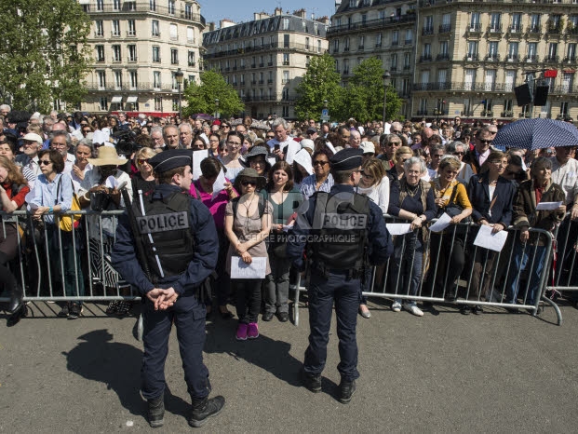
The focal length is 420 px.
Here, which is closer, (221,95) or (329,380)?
(329,380)

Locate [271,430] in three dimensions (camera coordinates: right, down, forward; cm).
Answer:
(-13, 161, 316)

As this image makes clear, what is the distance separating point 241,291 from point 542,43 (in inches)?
2175

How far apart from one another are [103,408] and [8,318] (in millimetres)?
2221

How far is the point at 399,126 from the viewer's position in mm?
10320

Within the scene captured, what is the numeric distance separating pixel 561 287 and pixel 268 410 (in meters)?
4.18

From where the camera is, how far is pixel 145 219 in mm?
2986

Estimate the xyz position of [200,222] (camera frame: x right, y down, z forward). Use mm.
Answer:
(-654, 38, 3106)

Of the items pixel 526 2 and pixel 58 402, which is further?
pixel 526 2

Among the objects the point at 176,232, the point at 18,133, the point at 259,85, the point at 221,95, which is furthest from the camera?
the point at 259,85

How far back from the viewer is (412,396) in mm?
3567

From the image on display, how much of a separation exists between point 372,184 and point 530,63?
53121 millimetres

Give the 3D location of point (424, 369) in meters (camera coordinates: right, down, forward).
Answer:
(1.29, 1.45, 3.96)

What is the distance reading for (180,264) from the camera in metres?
3.12

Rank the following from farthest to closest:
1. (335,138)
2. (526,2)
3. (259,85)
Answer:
(259,85), (526,2), (335,138)

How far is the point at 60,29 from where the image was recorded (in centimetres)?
2583

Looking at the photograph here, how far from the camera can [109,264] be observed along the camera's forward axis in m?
4.98

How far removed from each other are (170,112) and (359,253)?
190 ft

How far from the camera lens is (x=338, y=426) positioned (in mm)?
3229

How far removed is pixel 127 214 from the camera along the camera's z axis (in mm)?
3037

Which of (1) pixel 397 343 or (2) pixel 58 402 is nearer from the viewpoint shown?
(2) pixel 58 402

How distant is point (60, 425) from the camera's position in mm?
3182

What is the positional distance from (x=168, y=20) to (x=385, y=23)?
28.6m
